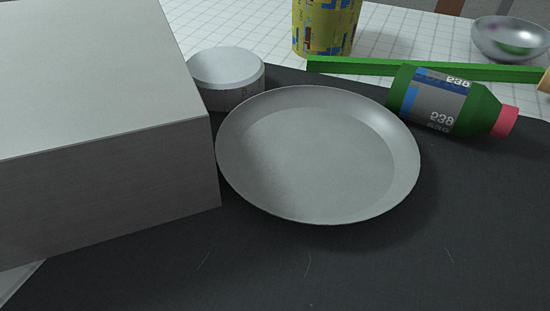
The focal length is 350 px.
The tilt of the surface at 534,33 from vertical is 15°.
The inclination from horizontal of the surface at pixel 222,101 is 90°.
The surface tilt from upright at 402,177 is 51°.
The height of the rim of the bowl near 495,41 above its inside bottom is 3.0 centimeters.
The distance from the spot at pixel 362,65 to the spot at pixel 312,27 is 7.4 centimeters.
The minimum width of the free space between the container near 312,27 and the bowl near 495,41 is 14.8 centimeters.
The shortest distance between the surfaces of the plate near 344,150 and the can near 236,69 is 0.8 centimeters.
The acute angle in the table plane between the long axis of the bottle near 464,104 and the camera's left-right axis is 31°.
